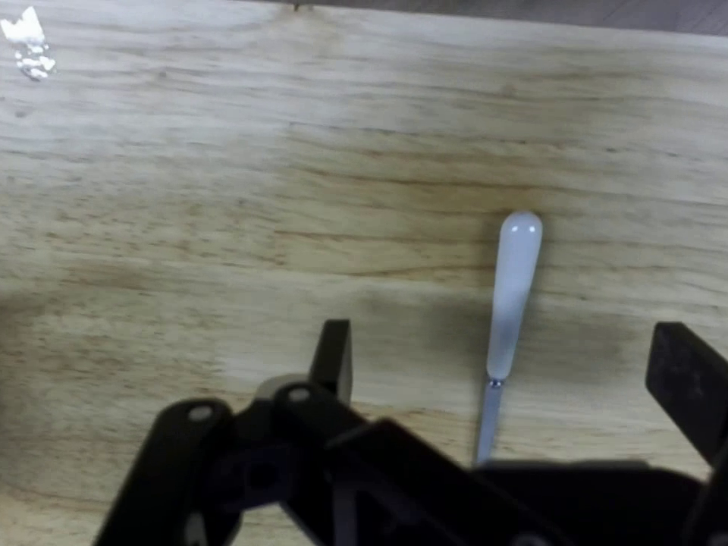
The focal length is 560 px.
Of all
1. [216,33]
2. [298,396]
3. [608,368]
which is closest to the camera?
[298,396]

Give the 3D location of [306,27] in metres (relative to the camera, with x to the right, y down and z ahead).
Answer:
(-0.018, -0.078, 0.178)

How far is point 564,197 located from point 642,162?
2.7cm

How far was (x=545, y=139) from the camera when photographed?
0.181 meters

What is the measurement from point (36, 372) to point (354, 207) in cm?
14.3

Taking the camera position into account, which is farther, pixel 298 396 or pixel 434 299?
pixel 434 299

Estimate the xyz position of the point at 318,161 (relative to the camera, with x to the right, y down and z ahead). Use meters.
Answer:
(-0.015, -0.038, 0.190)

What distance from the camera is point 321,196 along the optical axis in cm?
19.4

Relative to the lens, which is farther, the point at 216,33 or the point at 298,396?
the point at 216,33

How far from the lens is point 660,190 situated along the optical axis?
7.15 inches

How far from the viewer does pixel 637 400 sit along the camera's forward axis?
0.672 feet

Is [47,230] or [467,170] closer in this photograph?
[467,170]

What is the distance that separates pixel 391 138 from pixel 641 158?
8.3 cm

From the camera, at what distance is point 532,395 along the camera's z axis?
20.8 centimetres

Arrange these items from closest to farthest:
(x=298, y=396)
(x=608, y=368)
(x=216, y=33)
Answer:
(x=298, y=396) < (x=216, y=33) < (x=608, y=368)

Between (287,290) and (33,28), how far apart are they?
0.117 metres

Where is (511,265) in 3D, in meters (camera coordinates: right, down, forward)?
(0.050, -0.002, 0.187)

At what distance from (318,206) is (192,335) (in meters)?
0.070

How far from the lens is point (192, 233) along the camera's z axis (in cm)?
20.3

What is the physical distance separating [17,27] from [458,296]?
0.171 m

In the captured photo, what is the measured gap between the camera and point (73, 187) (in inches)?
7.95

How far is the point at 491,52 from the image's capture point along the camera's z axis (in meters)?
0.175

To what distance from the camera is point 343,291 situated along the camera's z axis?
203 millimetres
